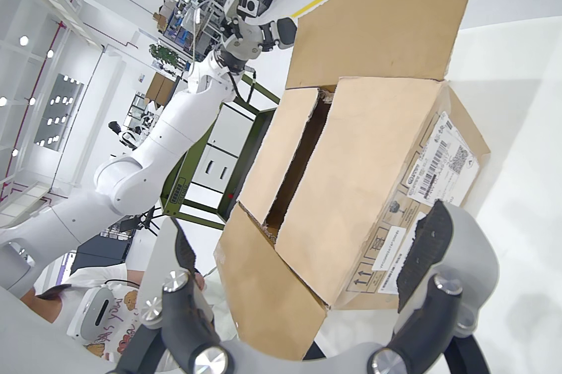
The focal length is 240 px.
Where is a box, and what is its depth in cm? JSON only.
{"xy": [369, 136], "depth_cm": 24.0}
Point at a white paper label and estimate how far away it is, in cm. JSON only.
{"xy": [389, 248], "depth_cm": 24.5}
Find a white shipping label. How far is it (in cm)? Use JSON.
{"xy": [444, 172], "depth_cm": 25.4}
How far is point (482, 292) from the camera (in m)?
0.077
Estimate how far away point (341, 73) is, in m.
0.303
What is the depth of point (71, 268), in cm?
400.5
